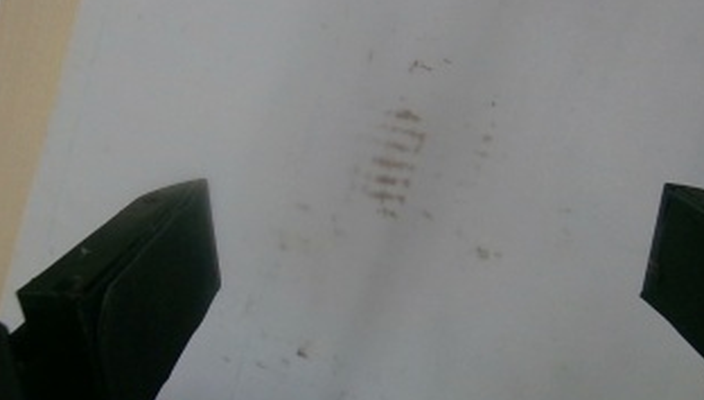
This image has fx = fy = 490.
1. Between point (x=41, y=380) and point (x=86, y=55), which is at greater depth?
point (x=86, y=55)
2. For this image, determine the depth of point (x=147, y=107). Use inches.
14.5 in
3. Distance, point (x=147, y=107) to point (x=337, y=179) (inches)?
6.0 in
